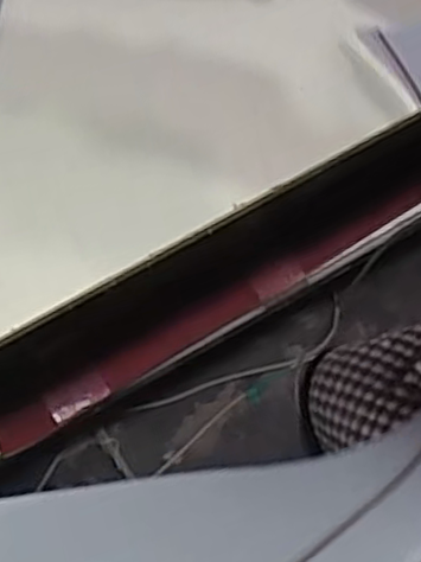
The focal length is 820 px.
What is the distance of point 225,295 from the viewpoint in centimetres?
100.6

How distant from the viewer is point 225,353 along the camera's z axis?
134.2 cm

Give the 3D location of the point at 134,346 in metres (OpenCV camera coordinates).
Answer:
(-0.091, 0.079, 0.993)

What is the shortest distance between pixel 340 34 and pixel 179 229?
216mm

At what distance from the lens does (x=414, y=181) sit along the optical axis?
40.33 inches

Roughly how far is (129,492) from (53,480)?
2.678 feet

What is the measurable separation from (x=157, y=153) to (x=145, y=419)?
72.6cm

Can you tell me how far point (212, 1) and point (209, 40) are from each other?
0.035 metres

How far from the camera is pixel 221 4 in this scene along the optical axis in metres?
0.706

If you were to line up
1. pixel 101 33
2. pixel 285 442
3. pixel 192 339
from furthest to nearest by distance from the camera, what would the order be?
pixel 285 442 > pixel 192 339 > pixel 101 33

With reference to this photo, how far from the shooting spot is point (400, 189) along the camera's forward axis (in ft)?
3.355

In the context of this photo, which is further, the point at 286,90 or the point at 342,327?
the point at 342,327

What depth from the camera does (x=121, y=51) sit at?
694 millimetres

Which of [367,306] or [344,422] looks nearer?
[344,422]

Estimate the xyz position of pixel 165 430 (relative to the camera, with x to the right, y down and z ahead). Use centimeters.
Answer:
(-7.1, 23.9, 131.5)

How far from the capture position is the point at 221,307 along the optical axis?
1.013 meters

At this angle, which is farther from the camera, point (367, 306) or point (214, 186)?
point (367, 306)

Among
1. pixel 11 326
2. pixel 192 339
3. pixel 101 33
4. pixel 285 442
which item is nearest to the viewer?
pixel 11 326

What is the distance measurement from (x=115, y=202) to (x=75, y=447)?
73.1cm

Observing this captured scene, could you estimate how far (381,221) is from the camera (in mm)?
1043

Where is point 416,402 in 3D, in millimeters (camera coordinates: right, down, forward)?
(167, 98, 660)

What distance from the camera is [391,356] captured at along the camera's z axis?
72.6 centimetres

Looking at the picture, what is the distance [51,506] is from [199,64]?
37.7cm
